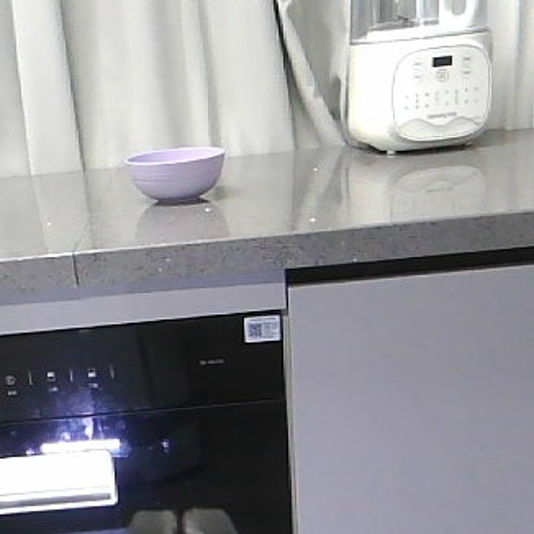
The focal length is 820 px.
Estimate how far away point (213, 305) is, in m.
0.907
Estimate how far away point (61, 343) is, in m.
0.925
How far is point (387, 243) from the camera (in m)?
0.862
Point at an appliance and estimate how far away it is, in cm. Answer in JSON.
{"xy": [420, 53], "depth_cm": 119.4}
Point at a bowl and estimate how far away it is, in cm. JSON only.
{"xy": [179, 172], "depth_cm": 103.2}
